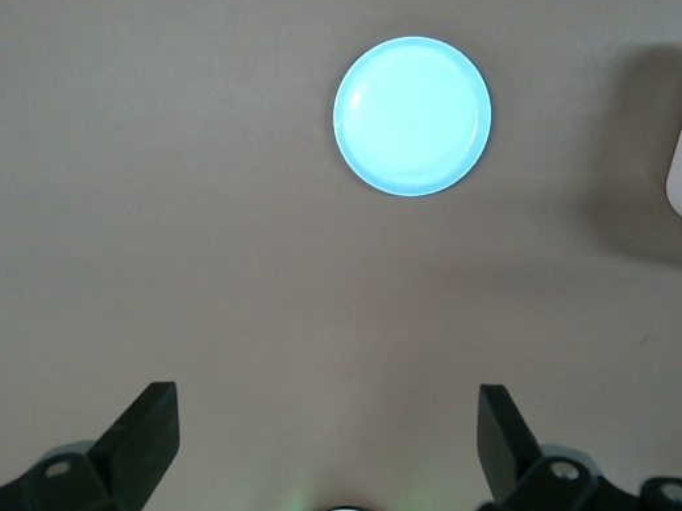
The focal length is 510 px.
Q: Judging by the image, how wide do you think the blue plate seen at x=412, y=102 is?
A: 18.6 centimetres
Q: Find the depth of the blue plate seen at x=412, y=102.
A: 61.1 centimetres
